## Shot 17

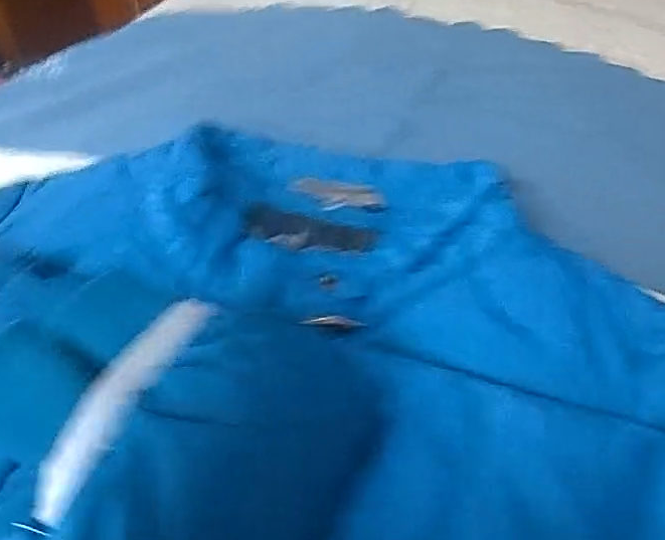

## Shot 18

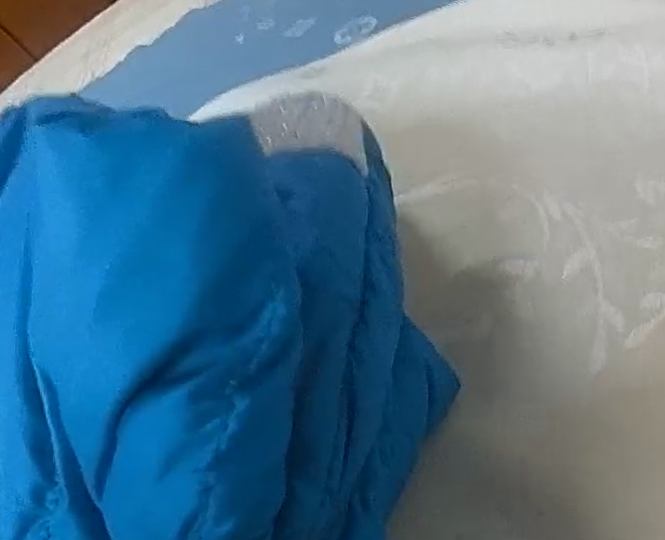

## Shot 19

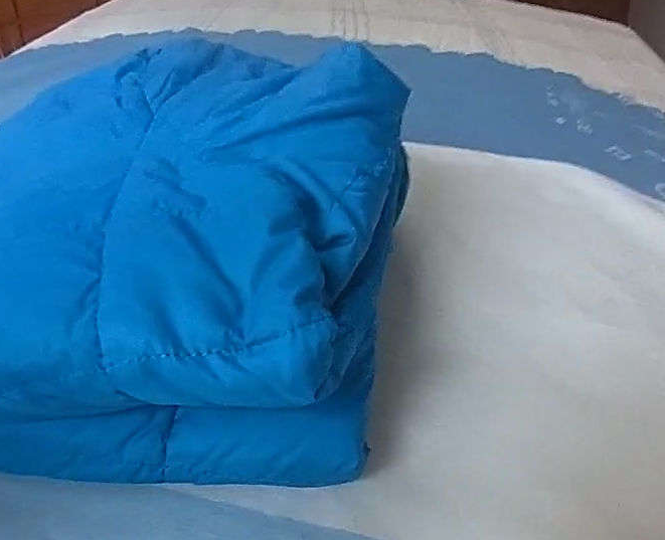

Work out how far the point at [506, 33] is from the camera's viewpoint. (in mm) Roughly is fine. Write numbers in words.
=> Eight hundred sixty-one millimetres.
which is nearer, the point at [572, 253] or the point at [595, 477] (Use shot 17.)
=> The point at [595, 477].
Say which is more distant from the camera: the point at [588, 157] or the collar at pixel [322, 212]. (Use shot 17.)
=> The point at [588, 157].
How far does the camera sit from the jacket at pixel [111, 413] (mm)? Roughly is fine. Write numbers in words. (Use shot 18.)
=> Eighty-eight millimetres.
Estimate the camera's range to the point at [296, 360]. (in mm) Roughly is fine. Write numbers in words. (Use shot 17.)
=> One hundred ninety-one millimetres.
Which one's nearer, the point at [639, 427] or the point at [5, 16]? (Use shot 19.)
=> The point at [639, 427].
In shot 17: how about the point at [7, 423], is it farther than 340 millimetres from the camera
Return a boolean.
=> False
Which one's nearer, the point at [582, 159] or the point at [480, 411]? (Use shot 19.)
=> The point at [480, 411].
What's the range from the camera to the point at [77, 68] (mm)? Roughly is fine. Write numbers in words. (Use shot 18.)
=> Seven hundred ninety-six millimetres.
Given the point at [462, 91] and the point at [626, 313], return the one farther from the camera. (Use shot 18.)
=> The point at [462, 91].
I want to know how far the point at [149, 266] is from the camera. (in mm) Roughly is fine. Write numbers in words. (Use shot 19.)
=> Two hundred twenty-two millimetres.
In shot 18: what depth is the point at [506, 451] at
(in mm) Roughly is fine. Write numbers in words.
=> One hundred fifty-three millimetres.
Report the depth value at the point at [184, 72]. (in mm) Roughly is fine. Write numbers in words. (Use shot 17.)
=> Four hundred seventy-five millimetres.
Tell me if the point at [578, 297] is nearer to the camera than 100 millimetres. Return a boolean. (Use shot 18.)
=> False
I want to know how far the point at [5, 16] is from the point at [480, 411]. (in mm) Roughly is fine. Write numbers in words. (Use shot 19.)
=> Two thousand four hundred twenty-eight millimetres.
